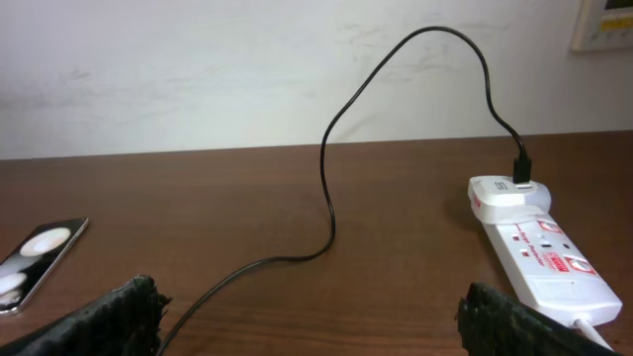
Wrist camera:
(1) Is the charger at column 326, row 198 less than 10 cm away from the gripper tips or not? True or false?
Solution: false
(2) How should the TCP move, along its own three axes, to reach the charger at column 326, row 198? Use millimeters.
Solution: right by 16 / down by 141 / forward by 322
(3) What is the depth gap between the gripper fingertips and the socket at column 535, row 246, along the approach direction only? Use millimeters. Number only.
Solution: 174
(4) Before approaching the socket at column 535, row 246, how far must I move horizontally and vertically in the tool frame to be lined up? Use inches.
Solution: right by 8.1 / down by 4.4
